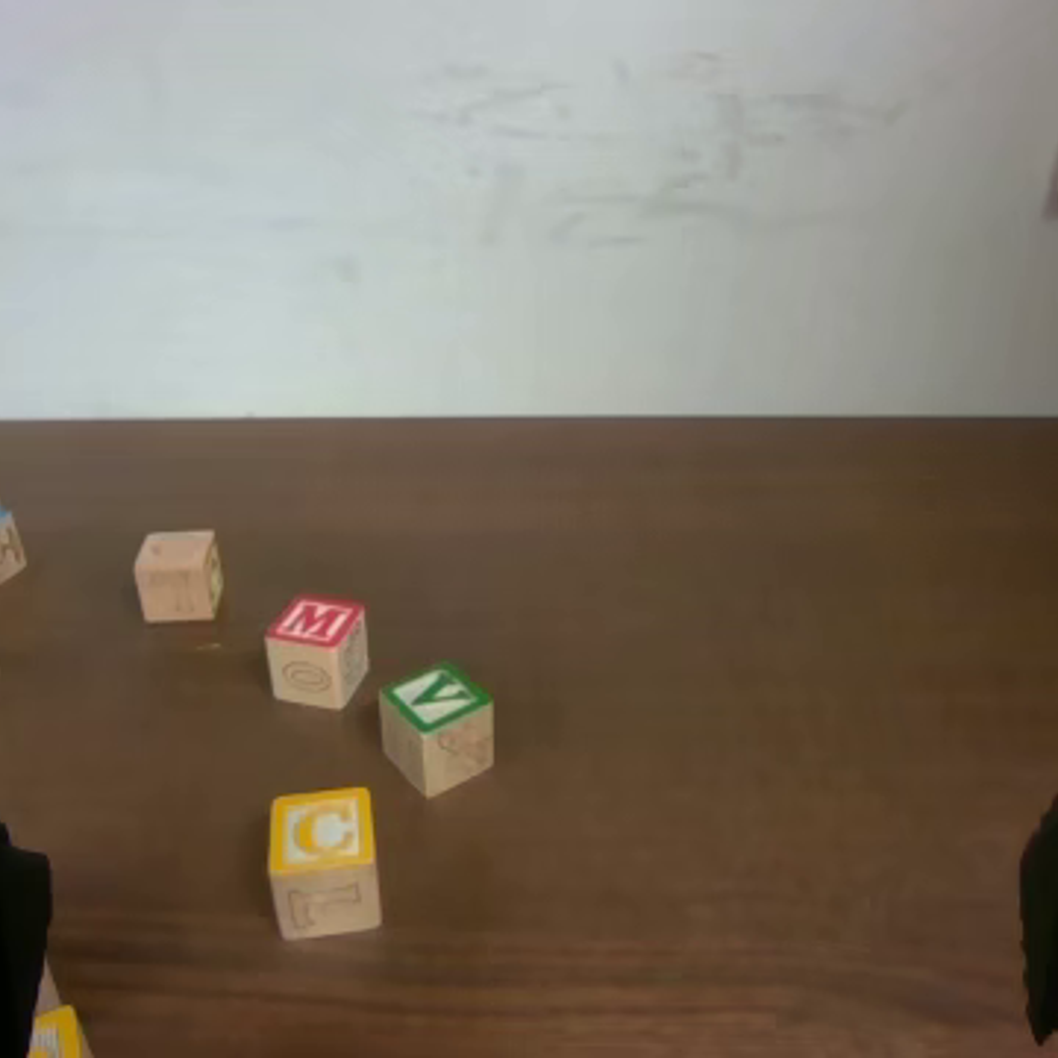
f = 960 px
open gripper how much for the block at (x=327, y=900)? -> 3.0 centimeters
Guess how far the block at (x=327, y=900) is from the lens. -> 28.2 centimeters
